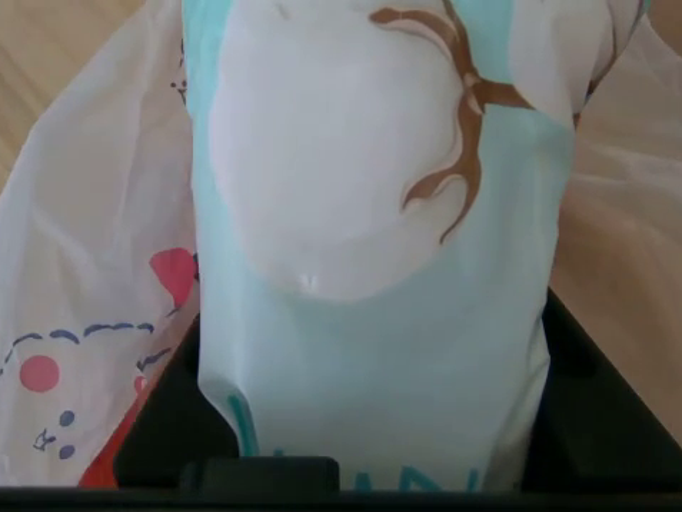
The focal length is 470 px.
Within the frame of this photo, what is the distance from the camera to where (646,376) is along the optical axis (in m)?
0.17

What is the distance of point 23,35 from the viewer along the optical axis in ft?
1.05

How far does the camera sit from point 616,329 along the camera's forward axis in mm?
175

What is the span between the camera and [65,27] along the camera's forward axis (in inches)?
12.76

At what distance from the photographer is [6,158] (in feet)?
0.87

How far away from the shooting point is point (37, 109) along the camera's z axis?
0.932 feet

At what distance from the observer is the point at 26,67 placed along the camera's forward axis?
0.30m
